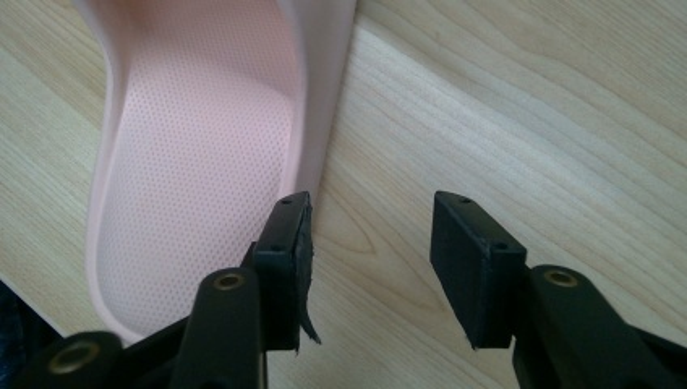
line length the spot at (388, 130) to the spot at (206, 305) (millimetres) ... 124
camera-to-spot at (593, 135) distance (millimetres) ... 163
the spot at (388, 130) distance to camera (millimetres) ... 166
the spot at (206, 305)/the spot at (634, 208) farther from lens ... spot at (634, 208)
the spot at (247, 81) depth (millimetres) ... 143
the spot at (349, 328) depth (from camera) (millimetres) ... 156
